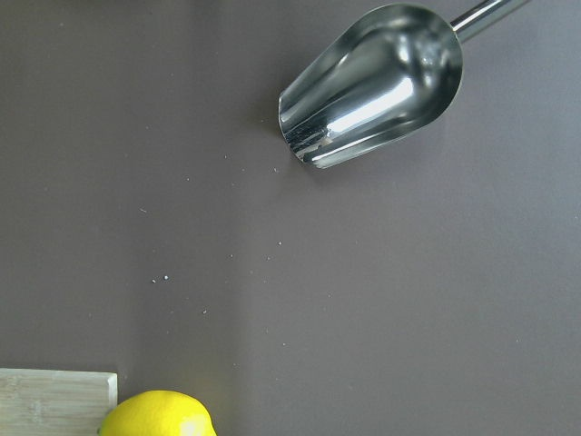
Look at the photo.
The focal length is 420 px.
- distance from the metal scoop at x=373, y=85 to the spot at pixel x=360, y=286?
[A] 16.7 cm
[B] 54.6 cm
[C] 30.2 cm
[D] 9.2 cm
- [A] 16.7 cm
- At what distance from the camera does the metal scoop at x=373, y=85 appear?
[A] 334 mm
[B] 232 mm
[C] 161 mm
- [A] 334 mm
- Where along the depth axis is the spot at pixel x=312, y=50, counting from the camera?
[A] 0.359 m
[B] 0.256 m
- [A] 0.359 m
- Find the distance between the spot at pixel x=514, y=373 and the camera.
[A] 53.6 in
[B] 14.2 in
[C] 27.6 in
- [B] 14.2 in
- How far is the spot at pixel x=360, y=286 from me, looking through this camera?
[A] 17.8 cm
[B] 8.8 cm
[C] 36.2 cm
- [C] 36.2 cm
